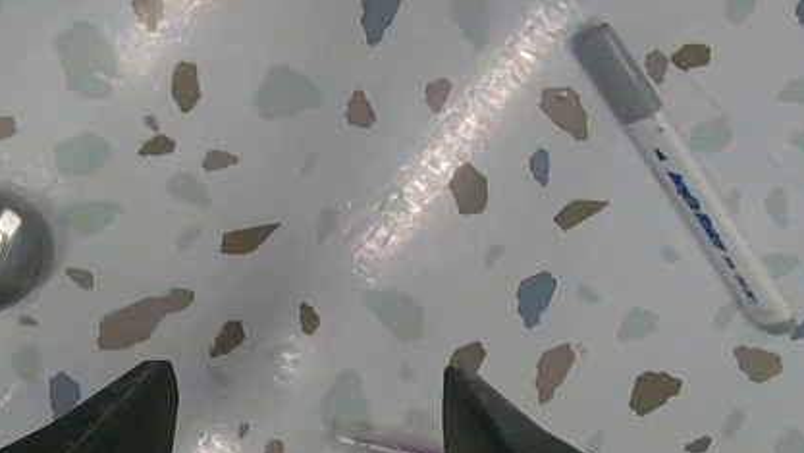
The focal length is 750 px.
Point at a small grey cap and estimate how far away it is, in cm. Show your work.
Position in the image: (625, 85)
Edges: (586, 28), (645, 116)
Size in pixels = √((645 - 586)² + (116 - 28)²) = 106 px
Real size ≈ 3.3 cm
Distance from the camera = focal length × real size / size in pixels = 750 × 3.3 / 106 = 23.3 cm
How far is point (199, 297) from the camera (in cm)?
22.6
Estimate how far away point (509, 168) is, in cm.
23.6
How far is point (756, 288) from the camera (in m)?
0.252
